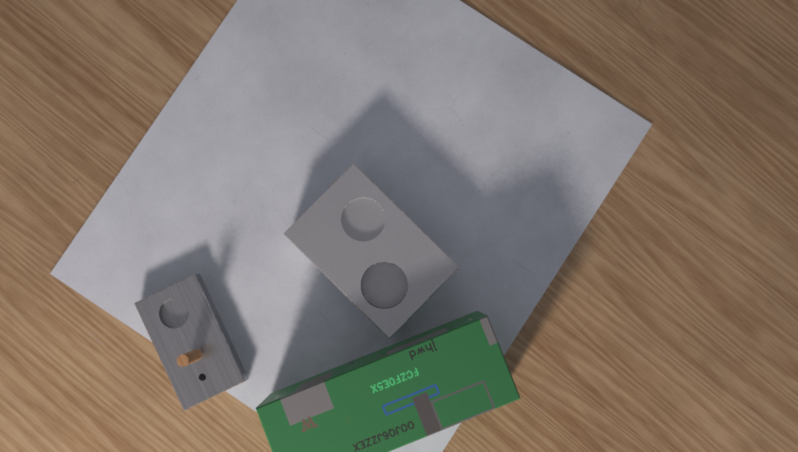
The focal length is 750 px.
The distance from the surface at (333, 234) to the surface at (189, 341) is 4.3 inches.
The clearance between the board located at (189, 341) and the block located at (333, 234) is 2.4 inches.
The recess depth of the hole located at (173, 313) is 0.2 inches.
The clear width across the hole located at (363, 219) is 1.0 inches.
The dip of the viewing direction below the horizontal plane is 86 degrees.
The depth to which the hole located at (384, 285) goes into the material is 0.8 inches.
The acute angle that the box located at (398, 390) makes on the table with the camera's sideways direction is 22 degrees.
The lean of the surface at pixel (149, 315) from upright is 90 degrees.
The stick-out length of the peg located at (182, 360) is 1.2 inches.
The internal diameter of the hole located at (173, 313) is 0.7 inches.
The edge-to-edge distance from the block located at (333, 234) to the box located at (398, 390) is 0.2 inches.
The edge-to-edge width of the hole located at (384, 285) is 1.1 inches.
